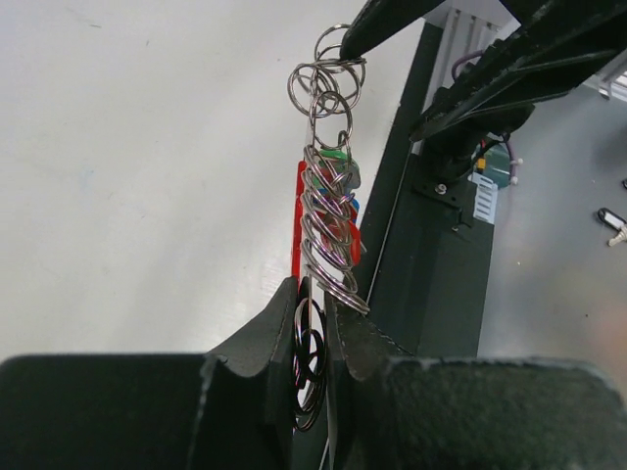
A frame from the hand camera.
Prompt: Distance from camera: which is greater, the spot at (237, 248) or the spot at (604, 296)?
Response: spot at (604, 296)

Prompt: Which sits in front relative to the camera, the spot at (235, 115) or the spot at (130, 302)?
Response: spot at (130, 302)

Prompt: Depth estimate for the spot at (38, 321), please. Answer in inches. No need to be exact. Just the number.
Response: 14

